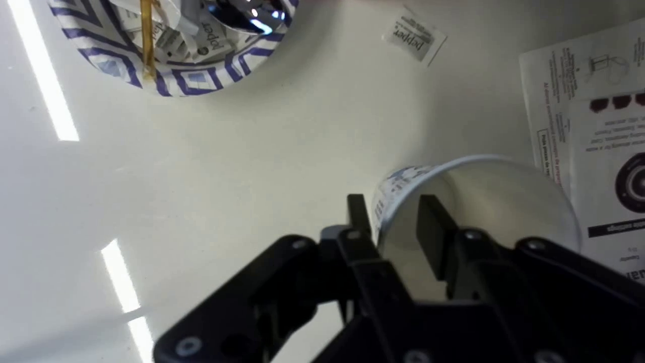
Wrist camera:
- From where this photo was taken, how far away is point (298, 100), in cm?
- 26.4 cm
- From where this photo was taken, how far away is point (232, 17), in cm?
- 21.5 cm
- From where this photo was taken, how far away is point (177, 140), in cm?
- 26.2 cm
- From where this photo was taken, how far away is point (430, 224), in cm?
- 15.6 cm
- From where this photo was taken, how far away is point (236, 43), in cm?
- 25.3 cm
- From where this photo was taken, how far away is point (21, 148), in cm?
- 25.7 cm
